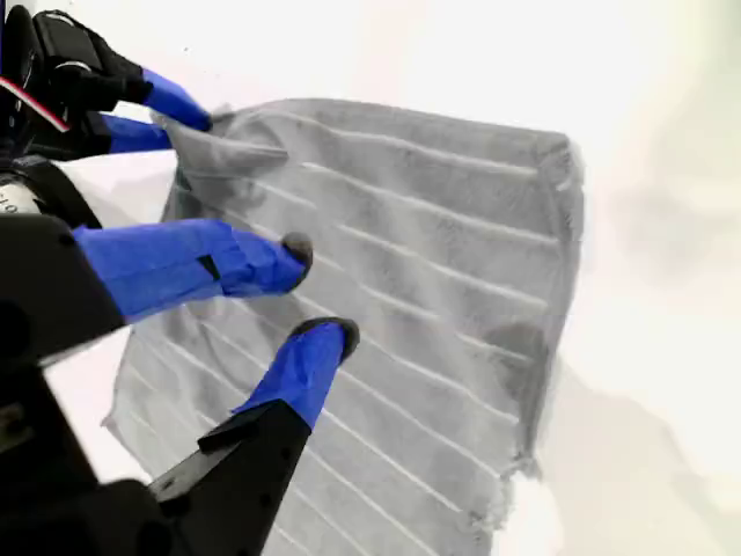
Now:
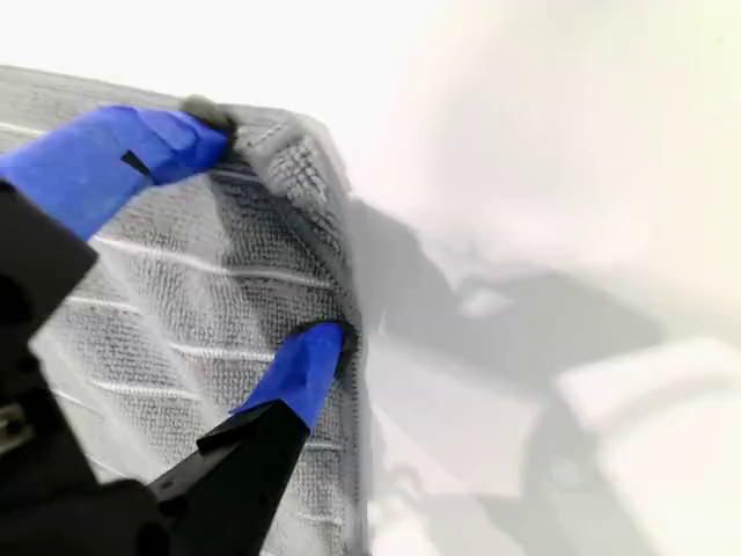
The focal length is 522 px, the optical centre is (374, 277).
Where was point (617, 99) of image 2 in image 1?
out of view
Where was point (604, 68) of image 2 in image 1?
out of view
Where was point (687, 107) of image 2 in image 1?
out of view
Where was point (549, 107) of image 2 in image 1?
out of view
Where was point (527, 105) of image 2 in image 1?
out of view
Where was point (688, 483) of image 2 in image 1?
out of view
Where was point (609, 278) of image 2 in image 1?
out of view
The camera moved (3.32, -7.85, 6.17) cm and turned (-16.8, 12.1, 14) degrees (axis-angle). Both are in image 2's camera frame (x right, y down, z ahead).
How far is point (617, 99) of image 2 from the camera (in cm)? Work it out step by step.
Same point in image 1: out of view, so can't triangulate
Depth: about 8.6 cm
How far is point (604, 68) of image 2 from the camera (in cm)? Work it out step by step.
Same point in image 1: out of view, so can't triangulate
Depth: about 8.5 cm
